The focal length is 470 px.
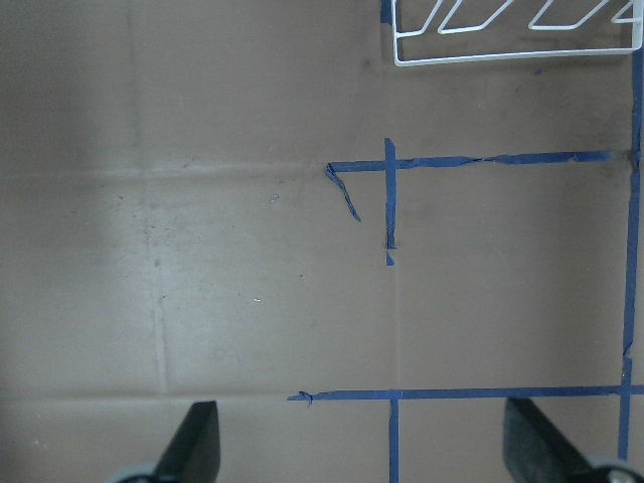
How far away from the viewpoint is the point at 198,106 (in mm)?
467

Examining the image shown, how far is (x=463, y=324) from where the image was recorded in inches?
18.95

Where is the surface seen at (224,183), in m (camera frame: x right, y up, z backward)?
(-0.105, 0.056, -0.475)

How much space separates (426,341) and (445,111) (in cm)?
23.5

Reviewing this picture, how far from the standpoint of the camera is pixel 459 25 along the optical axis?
44.6 centimetres

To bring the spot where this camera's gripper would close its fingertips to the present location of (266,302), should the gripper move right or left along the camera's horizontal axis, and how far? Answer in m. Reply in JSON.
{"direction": "left", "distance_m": 0.075}

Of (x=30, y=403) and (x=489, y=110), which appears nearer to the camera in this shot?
(x=489, y=110)

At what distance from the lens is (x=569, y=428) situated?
1.606 ft

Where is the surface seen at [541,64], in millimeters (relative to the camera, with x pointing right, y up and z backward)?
(207, 168, -448)

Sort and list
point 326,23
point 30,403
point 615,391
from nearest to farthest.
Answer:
point 326,23, point 615,391, point 30,403

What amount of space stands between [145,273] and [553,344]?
0.431m

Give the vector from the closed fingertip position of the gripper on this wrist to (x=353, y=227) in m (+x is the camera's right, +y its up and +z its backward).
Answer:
(0.016, 0.071, -0.315)

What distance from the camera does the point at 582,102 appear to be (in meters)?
0.451

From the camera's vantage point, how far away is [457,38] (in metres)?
0.449

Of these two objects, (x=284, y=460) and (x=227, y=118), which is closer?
(x=227, y=118)

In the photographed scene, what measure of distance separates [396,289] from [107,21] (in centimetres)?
39.6

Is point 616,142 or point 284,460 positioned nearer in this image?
point 616,142

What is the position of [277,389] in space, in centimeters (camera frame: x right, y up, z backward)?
(-5.4, -16.2, -49.9)

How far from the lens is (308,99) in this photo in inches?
18.19

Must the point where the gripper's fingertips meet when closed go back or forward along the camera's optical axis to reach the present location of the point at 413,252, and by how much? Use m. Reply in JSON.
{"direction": "forward", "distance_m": 0.315}

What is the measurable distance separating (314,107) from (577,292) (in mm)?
325

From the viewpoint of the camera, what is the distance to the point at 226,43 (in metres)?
0.459

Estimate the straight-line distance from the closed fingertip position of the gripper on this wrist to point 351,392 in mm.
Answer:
352

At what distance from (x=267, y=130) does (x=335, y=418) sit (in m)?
0.311

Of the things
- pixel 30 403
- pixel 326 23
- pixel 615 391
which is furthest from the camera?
pixel 30 403

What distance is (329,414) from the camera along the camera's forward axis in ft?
1.639

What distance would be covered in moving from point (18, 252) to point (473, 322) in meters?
0.484
